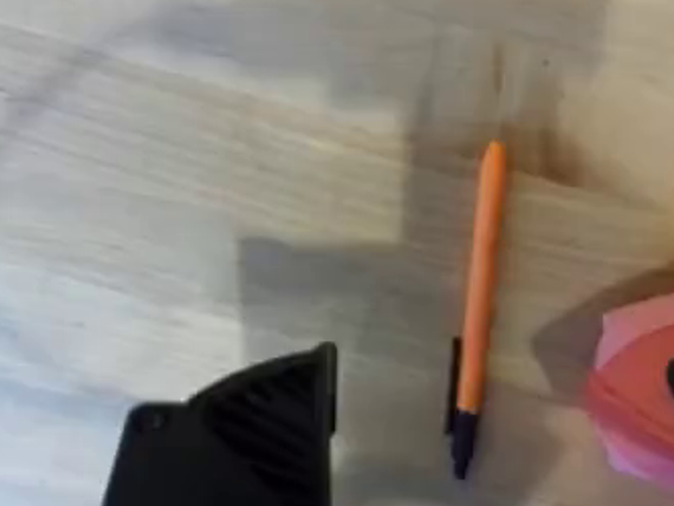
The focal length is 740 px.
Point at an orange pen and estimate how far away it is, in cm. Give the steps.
Pixel: (476, 293)
Endpoints: (456, 476), (496, 141)
Size in the image = √((496 - 456)² + (476 - 141)²) = 337 px
Real size ≈ 14.3 cm
Depth = focal length × real size / size in the image = 740 × 14.3 / 337 = 31.4 cm
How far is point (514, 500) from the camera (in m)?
0.337
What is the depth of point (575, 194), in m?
0.308
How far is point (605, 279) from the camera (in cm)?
31.5
